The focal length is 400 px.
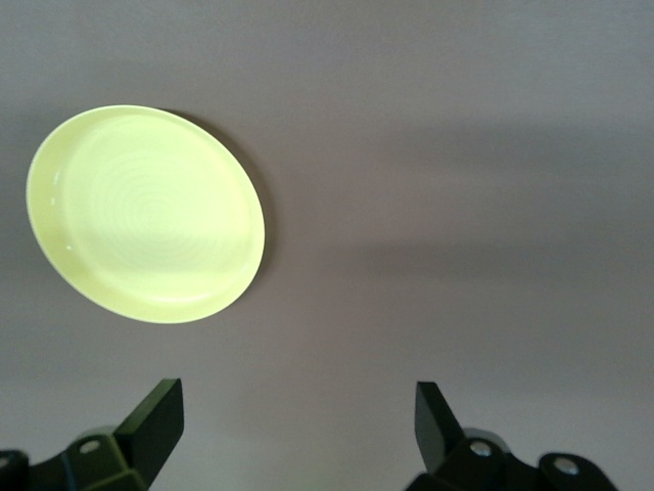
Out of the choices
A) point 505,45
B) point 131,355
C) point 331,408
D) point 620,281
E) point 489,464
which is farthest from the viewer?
point 331,408

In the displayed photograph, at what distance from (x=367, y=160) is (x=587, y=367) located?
31.3cm

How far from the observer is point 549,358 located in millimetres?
394

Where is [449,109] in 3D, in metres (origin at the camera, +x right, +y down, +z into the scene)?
(0.089, -0.102, 0.294)

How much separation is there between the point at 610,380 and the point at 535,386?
76 millimetres

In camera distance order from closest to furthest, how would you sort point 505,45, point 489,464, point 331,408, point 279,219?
point 489,464, point 505,45, point 279,219, point 331,408

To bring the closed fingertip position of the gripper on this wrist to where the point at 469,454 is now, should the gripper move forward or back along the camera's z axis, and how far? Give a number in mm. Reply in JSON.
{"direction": "back", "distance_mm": 62}

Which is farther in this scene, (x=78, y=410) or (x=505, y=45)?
(x=78, y=410)

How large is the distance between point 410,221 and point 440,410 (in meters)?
0.223

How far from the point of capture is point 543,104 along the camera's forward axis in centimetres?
29.2

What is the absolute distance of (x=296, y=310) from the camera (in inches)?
14.57

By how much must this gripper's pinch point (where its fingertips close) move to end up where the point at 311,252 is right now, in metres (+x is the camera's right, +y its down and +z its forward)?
(-0.005, -0.055, 0.181)

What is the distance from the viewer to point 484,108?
293 mm

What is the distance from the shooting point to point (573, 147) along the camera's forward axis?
1.002 ft

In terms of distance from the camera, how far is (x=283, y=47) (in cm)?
27.7

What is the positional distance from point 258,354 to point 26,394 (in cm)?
25.8

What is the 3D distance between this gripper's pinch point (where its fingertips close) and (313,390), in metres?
0.264

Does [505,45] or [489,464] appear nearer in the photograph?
[489,464]

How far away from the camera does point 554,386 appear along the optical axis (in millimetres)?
409

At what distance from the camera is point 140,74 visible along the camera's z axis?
0.284 m

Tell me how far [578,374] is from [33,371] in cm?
56.2

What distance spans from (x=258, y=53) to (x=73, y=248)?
226 mm

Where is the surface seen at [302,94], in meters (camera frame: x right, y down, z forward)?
(-0.020, -0.112, 0.290)

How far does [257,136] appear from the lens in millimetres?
302

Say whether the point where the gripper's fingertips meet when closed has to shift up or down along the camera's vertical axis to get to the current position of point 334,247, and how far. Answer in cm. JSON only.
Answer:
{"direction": "up", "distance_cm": 6.0}

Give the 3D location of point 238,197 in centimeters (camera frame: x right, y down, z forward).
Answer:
(-7.3, -4.0, 31.9)

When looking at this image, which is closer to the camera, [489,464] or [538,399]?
[489,464]
